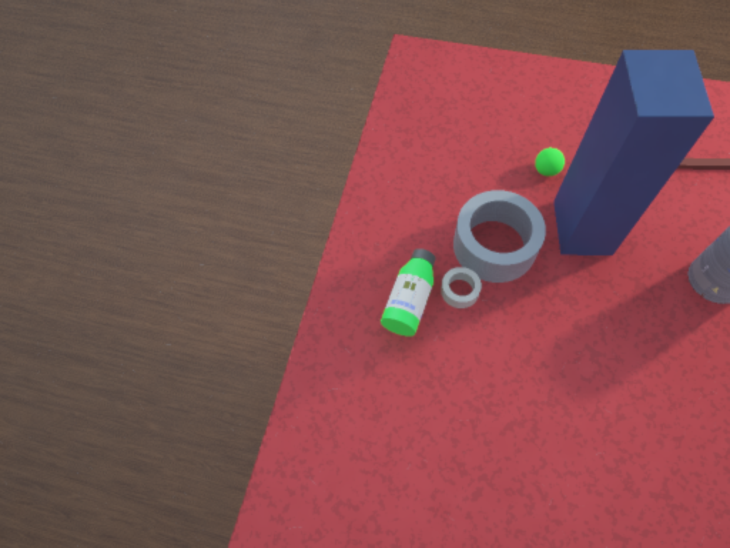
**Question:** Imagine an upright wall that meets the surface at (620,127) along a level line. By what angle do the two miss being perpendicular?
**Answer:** 90°

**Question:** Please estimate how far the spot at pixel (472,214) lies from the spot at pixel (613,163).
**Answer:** 0.187 metres

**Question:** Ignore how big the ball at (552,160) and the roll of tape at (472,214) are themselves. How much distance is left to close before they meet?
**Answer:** 0.073 metres

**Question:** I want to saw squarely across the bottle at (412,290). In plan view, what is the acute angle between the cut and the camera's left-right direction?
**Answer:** 25°

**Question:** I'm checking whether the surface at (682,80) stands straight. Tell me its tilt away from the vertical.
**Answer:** 90°

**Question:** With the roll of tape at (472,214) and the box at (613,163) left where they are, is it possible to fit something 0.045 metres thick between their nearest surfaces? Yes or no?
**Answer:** No

